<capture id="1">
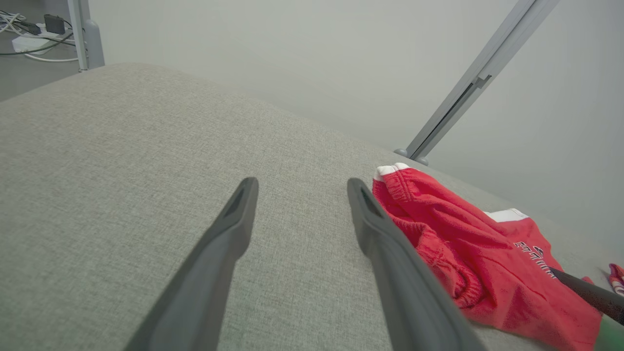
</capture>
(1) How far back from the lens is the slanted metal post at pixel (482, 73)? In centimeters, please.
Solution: About 55.9 cm.
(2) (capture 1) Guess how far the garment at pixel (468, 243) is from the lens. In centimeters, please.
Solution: About 19.8 cm.
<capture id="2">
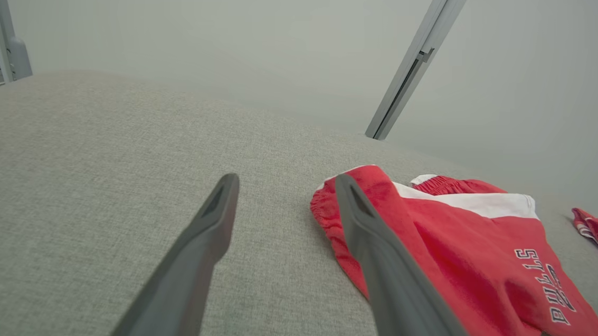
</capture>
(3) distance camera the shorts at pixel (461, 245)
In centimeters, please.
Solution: About 19.0 cm.
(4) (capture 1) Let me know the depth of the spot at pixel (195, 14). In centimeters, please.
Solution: About 59.7 cm.
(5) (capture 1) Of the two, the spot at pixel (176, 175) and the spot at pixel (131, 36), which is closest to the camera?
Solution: The spot at pixel (176, 175).
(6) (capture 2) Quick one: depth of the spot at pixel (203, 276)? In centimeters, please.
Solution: About 7.0 cm.
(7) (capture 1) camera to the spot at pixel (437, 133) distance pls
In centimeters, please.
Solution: About 67.2 cm.
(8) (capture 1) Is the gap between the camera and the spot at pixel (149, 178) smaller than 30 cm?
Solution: Yes.
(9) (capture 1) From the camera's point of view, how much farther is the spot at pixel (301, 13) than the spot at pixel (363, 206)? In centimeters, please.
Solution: About 46.8 cm.
